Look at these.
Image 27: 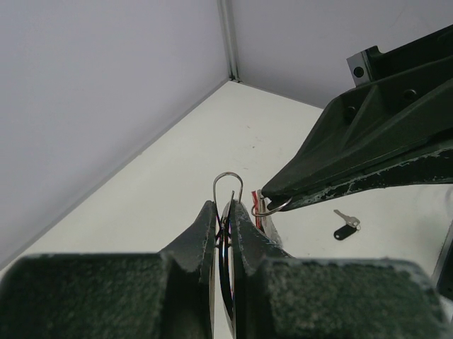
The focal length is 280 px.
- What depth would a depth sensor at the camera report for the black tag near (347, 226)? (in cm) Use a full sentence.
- In this image, the depth of the black tag near (347, 226) is roughly 54 centimetres.
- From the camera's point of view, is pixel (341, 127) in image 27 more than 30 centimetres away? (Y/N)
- N.
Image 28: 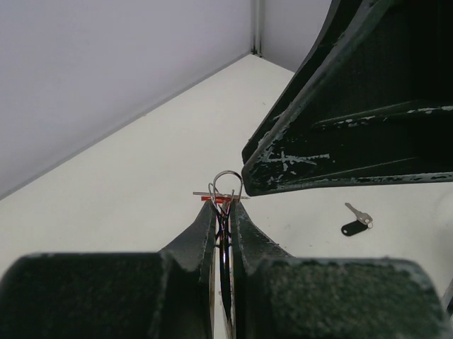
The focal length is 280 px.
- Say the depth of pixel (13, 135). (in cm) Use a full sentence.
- Along the camera's viewing axis, pixel (13, 135) is 55 centimetres out.
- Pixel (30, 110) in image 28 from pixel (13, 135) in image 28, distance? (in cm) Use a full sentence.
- distance from pixel (30, 110) in image 28 to pixel (13, 135) in image 28 is roughly 6 centimetres
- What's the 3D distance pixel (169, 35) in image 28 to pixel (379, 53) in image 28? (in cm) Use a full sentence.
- distance from pixel (169, 35) in image 28 to pixel (379, 53) in image 28 is roughly 69 centimetres
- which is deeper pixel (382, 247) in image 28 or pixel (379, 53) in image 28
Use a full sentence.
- Out of pixel (382, 247) in image 28 and pixel (379, 53) in image 28, the one further from the camera is pixel (382, 247) in image 28.
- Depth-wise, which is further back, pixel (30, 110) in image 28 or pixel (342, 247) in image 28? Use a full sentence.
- Given pixel (30, 110) in image 28 and pixel (342, 247) in image 28, the farther one from the lens is pixel (30, 110) in image 28.
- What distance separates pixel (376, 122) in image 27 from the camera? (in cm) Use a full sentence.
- The range from the camera to pixel (376, 122) in image 27 is 13 centimetres.
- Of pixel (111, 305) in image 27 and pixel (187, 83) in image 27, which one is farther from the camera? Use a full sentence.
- Of the two, pixel (187, 83) in image 27 and pixel (111, 305) in image 27, the farther is pixel (187, 83) in image 27.
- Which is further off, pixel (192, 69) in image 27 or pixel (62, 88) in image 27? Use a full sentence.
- Comparing how far pixel (192, 69) in image 27 and pixel (62, 88) in image 27 are from the camera, the farther is pixel (192, 69) in image 27.
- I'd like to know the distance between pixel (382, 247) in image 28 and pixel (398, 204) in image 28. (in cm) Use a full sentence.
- In the real scene, pixel (382, 247) in image 28 and pixel (398, 204) in image 28 are separated by 10 centimetres, point to point.
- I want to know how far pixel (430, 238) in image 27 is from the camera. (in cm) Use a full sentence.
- From the lens, pixel (430, 238) in image 27 is about 50 centimetres away.
